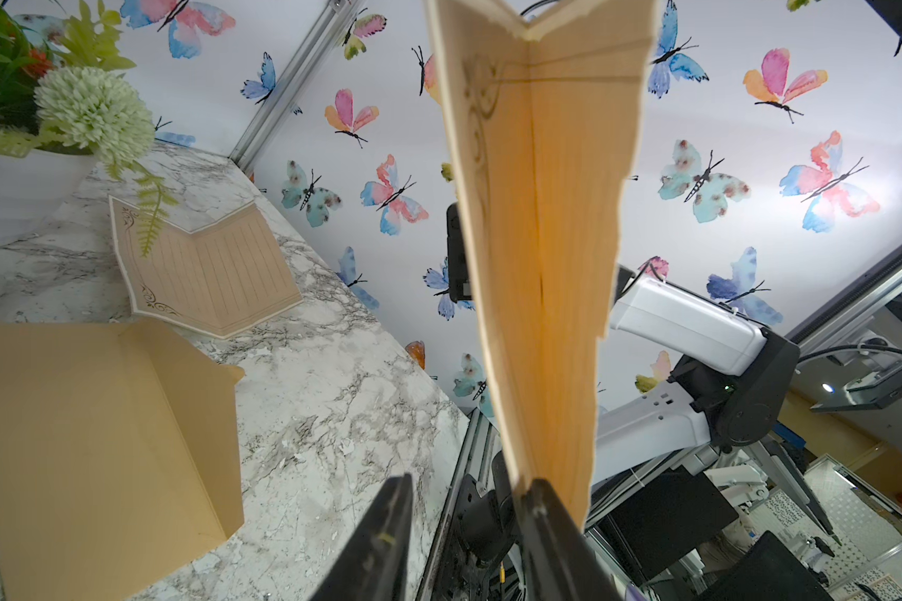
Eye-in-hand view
### can u tell if the potted plant near (x=49, y=114) is left or right of gripper
(A) left
(B) right
A

### Along the tool's pointing axis, how far past the tip is the potted plant near (x=49, y=114)?
(A) 62.8 centimetres
(B) 21.9 centimetres
(C) 37.1 centimetres
B

### Looking through the wrist camera, do I go up or down to face the potted plant near (x=49, y=114) head-on?
(A) up
(B) down
A

